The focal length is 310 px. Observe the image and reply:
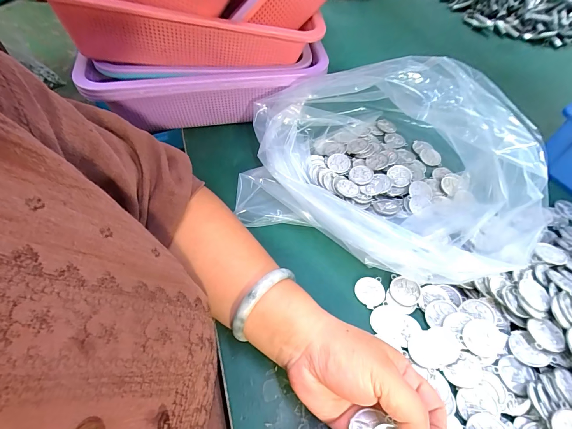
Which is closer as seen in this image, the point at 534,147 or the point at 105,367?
the point at 105,367

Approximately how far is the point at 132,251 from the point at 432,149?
0.41 m

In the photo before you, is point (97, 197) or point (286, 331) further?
point (286, 331)

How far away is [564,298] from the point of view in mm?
271

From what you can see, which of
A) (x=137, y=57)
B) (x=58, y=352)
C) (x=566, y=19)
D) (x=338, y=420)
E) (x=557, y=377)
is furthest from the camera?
(x=566, y=19)

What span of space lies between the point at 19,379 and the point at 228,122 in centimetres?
37.1

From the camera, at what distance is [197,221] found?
0.865 ft

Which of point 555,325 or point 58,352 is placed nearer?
point 58,352

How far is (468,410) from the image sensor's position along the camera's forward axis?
9.69 inches

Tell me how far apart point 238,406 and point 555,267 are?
0.33m

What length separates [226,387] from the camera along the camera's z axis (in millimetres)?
252

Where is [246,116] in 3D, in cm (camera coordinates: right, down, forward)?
(-5.5, -13.7, 43.1)

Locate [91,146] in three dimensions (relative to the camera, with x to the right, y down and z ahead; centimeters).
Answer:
(-12.3, -4.3, 19.4)

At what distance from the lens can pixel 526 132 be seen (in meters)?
0.27

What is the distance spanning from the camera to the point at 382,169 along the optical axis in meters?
0.39

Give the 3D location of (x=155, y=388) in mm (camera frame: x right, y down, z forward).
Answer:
(-70, 93, 164)

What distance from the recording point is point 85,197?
0.16 meters

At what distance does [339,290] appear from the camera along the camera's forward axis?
310mm

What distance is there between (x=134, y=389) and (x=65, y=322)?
4.8 cm

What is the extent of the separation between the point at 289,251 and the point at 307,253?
0.065 feet

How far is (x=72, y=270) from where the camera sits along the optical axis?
0.15 m

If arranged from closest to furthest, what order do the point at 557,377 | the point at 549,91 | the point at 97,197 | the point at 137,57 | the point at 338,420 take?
the point at 97,197, the point at 338,420, the point at 557,377, the point at 137,57, the point at 549,91

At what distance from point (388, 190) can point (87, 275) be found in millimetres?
319
